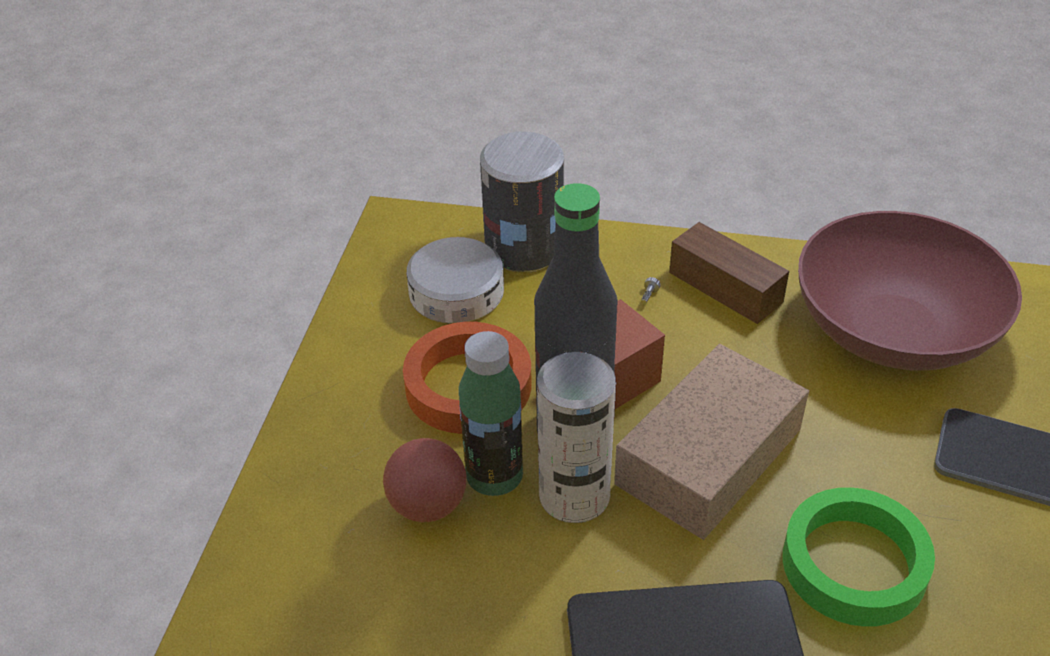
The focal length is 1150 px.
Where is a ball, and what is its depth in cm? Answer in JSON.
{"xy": [424, 480], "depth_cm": 81.5}
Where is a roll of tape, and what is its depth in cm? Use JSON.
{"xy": [844, 597], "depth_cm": 77.4}
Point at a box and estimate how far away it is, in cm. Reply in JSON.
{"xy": [709, 439], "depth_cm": 84.6}
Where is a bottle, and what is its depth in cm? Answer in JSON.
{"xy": [490, 416], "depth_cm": 80.9}
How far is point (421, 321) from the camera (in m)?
1.012
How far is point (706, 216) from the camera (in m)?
2.497
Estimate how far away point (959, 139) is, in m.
2.682
